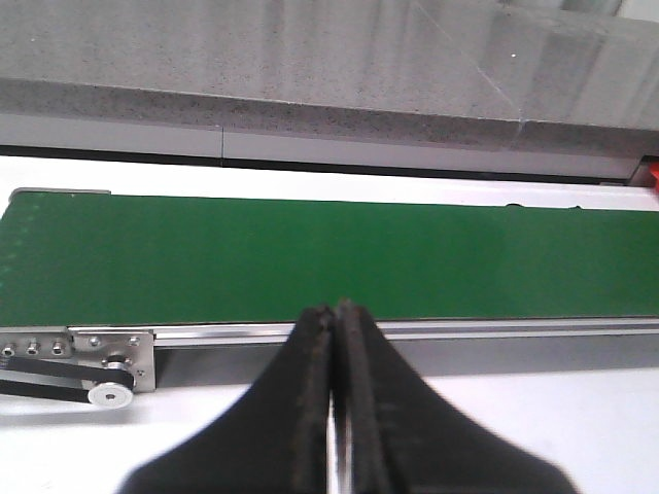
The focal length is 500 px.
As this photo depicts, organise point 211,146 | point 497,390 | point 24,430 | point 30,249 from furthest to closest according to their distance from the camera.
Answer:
point 211,146 → point 497,390 → point 30,249 → point 24,430

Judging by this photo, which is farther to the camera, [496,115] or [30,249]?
[496,115]

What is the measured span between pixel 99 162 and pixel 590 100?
667mm

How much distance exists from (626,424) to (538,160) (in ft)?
1.25

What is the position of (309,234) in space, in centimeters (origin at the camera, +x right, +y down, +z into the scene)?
(-1.8, 0.9, 44.3)

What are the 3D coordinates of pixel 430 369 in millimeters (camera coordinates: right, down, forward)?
(86, 125, 435)

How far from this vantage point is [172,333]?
348 mm

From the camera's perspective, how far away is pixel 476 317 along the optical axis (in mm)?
391

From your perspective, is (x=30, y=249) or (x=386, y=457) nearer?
(x=386, y=457)

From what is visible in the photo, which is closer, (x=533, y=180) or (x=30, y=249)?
(x=30, y=249)

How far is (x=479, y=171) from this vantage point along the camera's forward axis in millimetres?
697

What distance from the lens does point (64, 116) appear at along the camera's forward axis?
0.57 m

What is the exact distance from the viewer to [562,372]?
451mm

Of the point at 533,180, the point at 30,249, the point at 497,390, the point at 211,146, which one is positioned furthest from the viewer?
the point at 533,180

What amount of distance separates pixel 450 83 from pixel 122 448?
1.925ft

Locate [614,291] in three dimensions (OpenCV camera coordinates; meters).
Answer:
(0.243, 0.058, 0.436)

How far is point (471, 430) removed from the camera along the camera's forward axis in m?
0.07

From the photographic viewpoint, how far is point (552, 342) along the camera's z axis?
478 millimetres

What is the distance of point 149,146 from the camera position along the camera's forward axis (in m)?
0.61

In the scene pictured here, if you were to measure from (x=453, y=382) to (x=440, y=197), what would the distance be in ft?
0.92

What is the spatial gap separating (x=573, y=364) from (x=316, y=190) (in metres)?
0.33

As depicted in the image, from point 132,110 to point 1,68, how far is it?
5.45 inches

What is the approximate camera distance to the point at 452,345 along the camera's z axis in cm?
45.9
